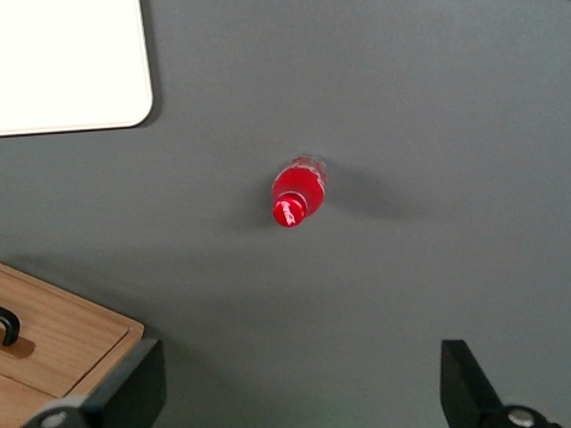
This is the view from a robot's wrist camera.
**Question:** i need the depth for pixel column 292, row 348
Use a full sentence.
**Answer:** Pixel column 292, row 348 lies at roughly 25.5 inches from the camera.

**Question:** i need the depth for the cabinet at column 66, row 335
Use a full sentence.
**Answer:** The cabinet at column 66, row 335 lies at roughly 23.2 inches from the camera.

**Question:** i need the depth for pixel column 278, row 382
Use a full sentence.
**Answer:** Pixel column 278, row 382 lies at roughly 26.1 inches from the camera.

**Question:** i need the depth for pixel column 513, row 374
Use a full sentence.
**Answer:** Pixel column 513, row 374 lies at roughly 24.6 inches from the camera.

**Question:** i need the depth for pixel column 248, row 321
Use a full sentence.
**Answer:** Pixel column 248, row 321 lies at roughly 25.4 inches from the camera.

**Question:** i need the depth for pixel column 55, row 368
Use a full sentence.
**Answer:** Pixel column 55, row 368 lies at roughly 21.2 inches from the camera.

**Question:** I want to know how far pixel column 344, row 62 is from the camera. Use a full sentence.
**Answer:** The range from the camera to pixel column 344, row 62 is 21.6 inches.

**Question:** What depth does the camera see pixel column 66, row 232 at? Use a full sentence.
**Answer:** The scene depth at pixel column 66, row 232 is 25.2 inches.

